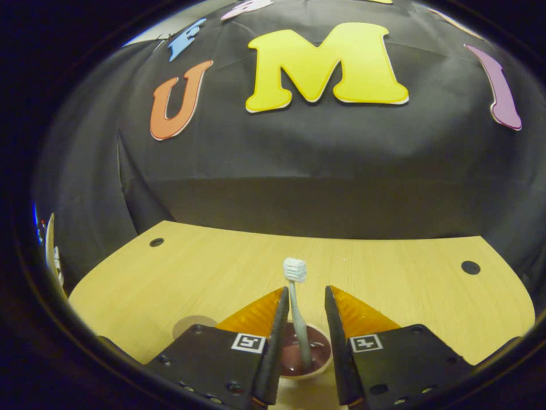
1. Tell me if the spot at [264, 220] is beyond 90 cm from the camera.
no
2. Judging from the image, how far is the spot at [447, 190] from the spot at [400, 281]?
approx. 24.4 cm
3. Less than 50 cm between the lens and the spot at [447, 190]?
yes
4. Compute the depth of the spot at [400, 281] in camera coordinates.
approx. 23.4 cm
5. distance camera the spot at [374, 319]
approx. 7.2 cm
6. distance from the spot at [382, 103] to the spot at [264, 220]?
approx. 40.5 cm
